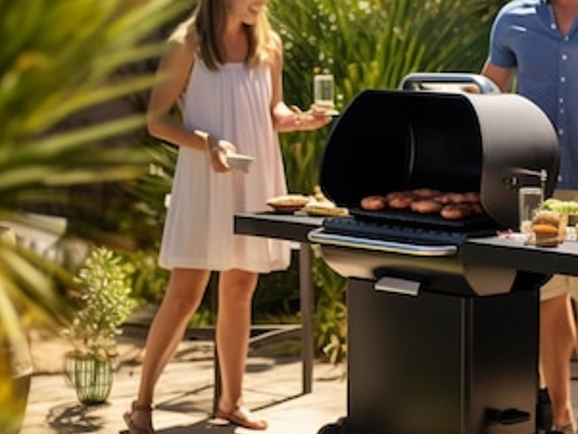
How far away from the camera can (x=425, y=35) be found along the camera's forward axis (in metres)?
8.48

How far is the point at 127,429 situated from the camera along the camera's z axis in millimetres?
6798

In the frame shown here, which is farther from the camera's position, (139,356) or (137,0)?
(139,356)

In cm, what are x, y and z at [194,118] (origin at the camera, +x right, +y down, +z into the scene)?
(-36, -37, 656)

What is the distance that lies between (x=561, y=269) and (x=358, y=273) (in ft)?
3.28

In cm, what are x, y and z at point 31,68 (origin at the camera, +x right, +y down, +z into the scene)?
(-21, -12, 142)

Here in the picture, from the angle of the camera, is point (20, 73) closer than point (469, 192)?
Yes

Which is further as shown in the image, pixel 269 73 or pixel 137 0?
pixel 269 73

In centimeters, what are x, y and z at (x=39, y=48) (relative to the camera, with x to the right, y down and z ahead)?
(-20, -14, 142)

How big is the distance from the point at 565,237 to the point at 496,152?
1.17ft

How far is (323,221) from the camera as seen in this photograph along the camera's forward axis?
5.94 meters

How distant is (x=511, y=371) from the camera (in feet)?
19.1

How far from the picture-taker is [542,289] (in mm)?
6319

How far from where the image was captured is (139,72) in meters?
11.4

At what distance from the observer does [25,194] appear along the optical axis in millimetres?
1467

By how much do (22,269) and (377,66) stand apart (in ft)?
22.2

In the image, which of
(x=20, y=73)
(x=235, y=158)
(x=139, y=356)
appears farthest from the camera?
(x=139, y=356)

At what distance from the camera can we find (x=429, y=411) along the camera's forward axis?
5803mm

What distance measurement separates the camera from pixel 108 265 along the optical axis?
7795 millimetres

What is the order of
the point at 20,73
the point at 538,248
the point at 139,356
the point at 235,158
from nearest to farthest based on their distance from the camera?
the point at 20,73
the point at 538,248
the point at 235,158
the point at 139,356

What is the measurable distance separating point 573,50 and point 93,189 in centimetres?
539

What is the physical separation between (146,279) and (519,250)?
15.4ft

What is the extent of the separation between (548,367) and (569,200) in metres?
0.63
